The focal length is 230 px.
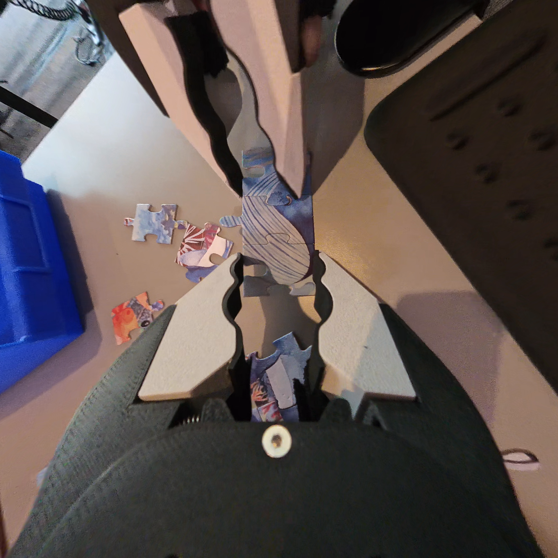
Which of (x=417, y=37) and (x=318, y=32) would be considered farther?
(x=417, y=37)

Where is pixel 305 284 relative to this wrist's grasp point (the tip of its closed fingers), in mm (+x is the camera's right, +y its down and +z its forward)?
(17, 19, 0)

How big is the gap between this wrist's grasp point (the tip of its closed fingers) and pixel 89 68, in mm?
2336

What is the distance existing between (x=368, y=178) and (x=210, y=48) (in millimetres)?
114

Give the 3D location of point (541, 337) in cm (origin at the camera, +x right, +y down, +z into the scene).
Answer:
(11.7, 2.6, 10.4)

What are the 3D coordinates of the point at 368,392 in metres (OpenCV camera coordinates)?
(0.024, 0.030, 0.062)

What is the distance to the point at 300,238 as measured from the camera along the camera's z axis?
0.502 ft

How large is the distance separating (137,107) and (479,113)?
0.272 m

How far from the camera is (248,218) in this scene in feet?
0.506

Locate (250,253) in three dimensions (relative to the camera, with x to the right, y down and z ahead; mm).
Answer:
(-19, -16, 152)

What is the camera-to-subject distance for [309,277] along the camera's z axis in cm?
15.2

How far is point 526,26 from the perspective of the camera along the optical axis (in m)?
0.108

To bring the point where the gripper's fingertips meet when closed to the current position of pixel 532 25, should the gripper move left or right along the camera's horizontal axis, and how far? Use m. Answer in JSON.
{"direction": "right", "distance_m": 0.116}

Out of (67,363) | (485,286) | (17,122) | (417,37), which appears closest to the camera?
(485,286)

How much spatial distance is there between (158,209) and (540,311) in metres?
0.256

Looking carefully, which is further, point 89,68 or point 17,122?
point 17,122

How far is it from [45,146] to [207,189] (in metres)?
0.250

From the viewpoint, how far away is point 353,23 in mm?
150

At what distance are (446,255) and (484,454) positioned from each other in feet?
0.344

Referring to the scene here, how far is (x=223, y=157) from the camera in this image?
146mm

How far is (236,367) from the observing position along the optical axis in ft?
0.231

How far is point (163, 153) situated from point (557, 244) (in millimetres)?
266

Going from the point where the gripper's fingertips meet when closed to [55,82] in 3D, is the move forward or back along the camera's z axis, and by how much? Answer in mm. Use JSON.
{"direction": "forward", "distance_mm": 1525}

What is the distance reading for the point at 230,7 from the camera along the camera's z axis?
0.089 m

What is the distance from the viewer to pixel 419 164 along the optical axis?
0.123 metres

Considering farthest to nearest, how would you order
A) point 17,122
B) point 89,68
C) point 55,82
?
point 17,122 > point 55,82 > point 89,68

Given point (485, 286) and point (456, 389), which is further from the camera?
point (485, 286)
